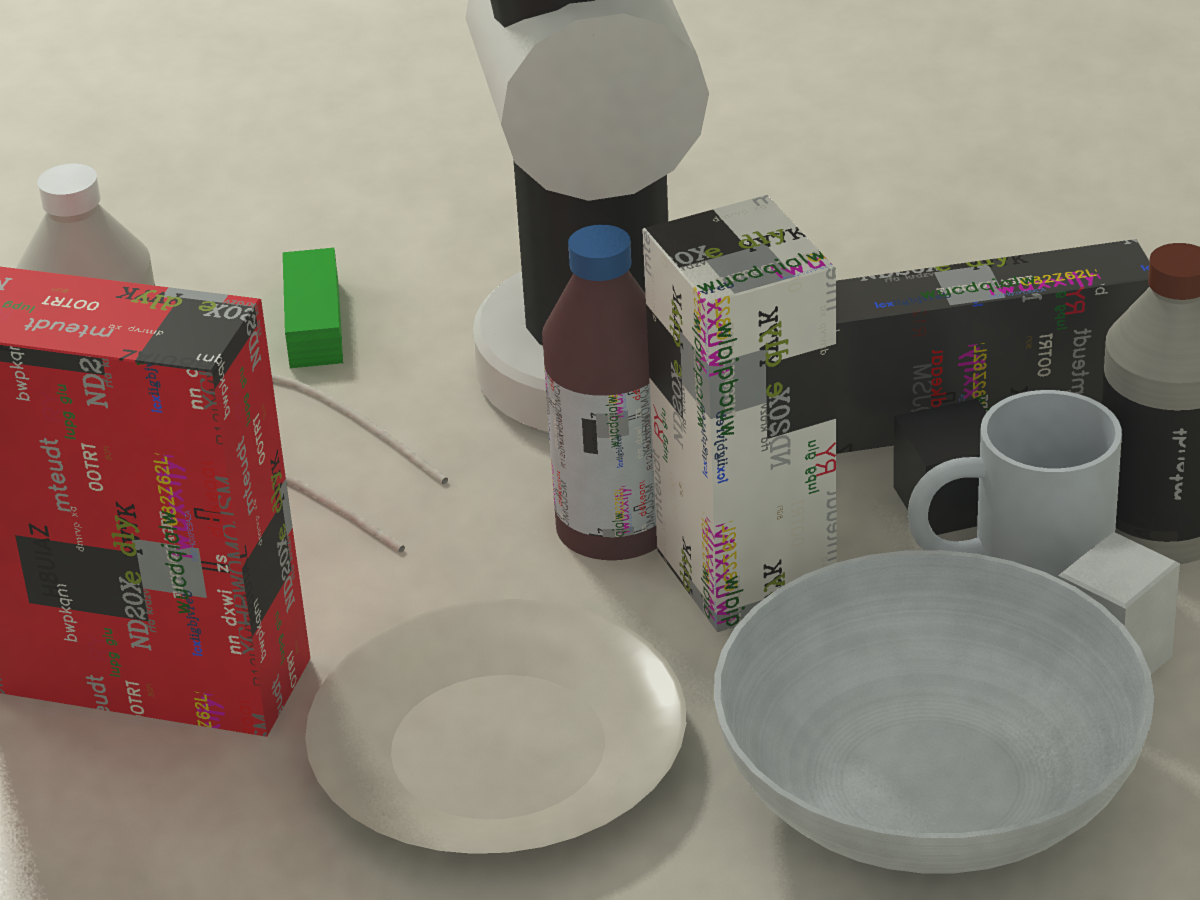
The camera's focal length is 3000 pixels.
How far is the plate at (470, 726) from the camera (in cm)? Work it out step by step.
Actual span ≈ 17.7 cm
Edge pixels: (306, 733), (685, 719)
Span in the image = sqrt((685 - 306)^2 + (733 - 719)^2) = 379 px
Distance from the camera = focal length * actual span / span in the image = 3000 * 17.7 / 379 = 140.1 cm
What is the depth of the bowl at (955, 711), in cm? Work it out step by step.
Actual span ≈ 19.2 cm
Edge pixels: (717, 711), (1152, 711)
Span in the image = 1152 - 717 = 435 px
Distance from the camera = focal length * actual span / span in the image = 3000 * 19.2 / 435 = 132.4 cm
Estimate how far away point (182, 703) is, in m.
1.428
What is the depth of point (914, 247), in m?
1.744
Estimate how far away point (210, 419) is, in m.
1.316
